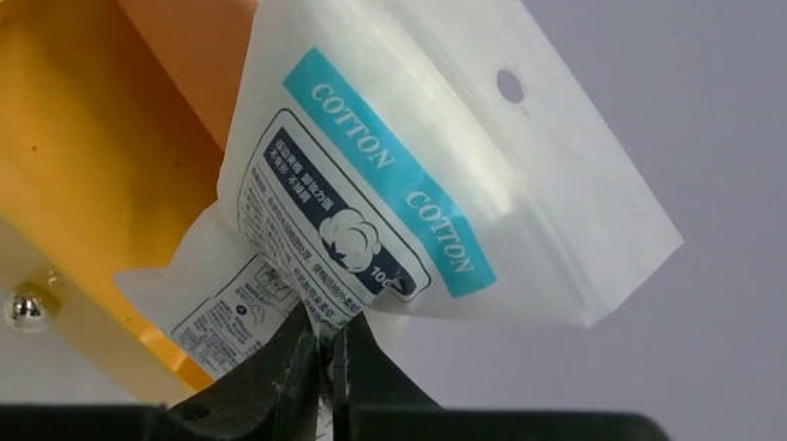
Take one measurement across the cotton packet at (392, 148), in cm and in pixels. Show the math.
True size ~ 12.7 cm
Endpoints: (150, 320), (547, 40)
Size in pixels = sqrt((547 - 150)**2 + (320 - 40)**2) = 486 px
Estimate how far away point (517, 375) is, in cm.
46.4
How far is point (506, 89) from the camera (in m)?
0.116
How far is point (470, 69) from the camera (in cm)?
11.1
